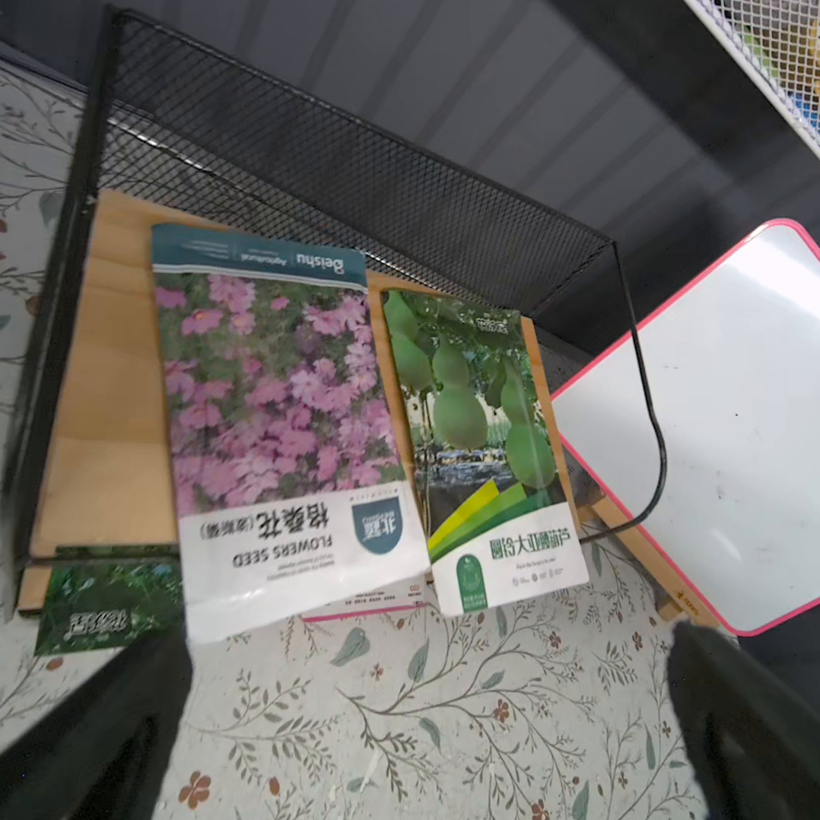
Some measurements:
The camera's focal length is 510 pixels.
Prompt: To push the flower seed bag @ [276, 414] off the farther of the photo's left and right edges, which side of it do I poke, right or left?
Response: Left

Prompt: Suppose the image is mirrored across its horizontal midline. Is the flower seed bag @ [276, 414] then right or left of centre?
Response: Left

